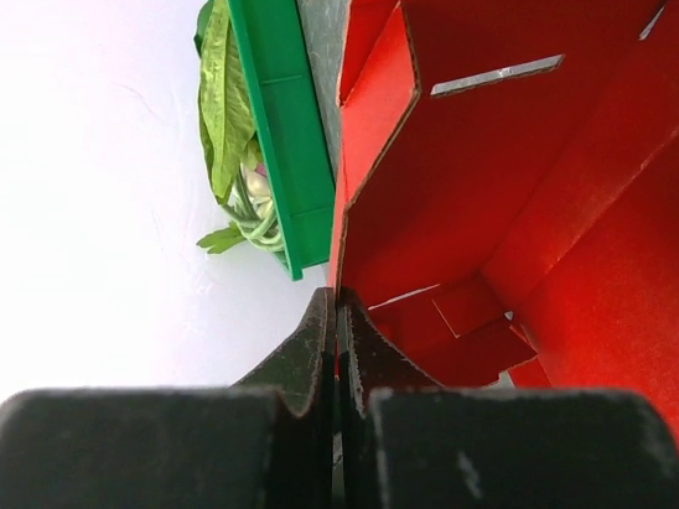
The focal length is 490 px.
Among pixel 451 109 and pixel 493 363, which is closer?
pixel 451 109

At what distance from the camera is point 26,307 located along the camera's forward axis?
64.6 centimetres

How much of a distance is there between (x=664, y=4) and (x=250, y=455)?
14.1 centimetres

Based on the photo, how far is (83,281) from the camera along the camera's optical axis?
661 mm

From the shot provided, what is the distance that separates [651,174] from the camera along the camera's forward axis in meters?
0.129

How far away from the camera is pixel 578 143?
0.149m

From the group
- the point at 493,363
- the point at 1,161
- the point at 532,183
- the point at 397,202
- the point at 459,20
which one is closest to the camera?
the point at 459,20

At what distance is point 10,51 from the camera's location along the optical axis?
0.634 meters

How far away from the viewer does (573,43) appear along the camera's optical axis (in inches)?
4.51

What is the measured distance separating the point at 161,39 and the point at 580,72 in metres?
0.683

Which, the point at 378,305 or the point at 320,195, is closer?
the point at 378,305

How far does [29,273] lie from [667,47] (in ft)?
2.393

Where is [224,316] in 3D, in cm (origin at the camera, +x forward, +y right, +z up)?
(70.1, -16.5, -8.9)

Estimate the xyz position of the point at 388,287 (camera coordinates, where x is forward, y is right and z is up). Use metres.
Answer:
(0.188, 0.019, -0.013)

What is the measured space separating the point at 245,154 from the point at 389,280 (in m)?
0.350

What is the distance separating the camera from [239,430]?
0.033 meters

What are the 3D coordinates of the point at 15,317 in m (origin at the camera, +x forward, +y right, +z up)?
(0.644, -0.431, -0.084)

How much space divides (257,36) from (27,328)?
1.654 ft

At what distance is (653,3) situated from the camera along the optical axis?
4.49 inches

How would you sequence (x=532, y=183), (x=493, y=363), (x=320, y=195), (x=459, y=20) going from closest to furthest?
(x=459, y=20) → (x=532, y=183) → (x=493, y=363) → (x=320, y=195)

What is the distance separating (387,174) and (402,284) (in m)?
0.074

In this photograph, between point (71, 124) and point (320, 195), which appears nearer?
point (320, 195)

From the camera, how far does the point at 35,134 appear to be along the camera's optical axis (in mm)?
643
